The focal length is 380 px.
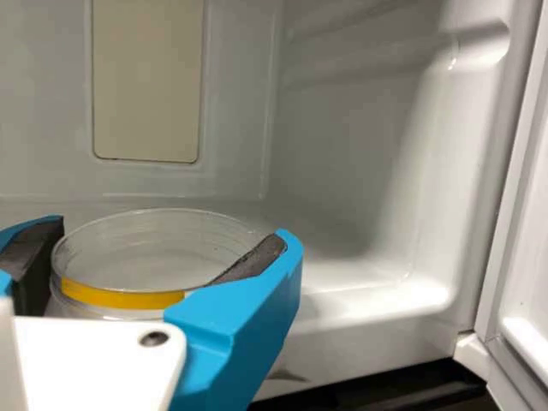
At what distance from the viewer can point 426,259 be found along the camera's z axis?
0.23m

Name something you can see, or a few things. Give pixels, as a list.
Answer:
- round dish [121,296]

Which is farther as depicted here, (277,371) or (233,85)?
(233,85)

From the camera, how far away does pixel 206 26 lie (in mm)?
408

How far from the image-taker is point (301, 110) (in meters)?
0.39

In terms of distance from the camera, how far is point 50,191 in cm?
38.7

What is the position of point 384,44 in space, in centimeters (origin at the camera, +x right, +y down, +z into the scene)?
(7.8, -11.4, 27.4)

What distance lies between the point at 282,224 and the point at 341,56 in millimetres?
158

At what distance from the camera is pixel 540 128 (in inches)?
6.94

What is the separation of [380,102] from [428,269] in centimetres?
12.2

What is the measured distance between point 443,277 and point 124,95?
33.7cm

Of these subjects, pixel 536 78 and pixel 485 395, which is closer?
pixel 536 78

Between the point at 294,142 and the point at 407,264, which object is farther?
the point at 294,142

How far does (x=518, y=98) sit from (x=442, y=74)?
4.6cm

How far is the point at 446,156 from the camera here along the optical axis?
0.725 feet

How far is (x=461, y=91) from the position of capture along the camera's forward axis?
0.695 ft

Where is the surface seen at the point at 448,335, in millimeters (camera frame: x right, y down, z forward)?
(99, 74, 221)

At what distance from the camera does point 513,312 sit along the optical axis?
178mm
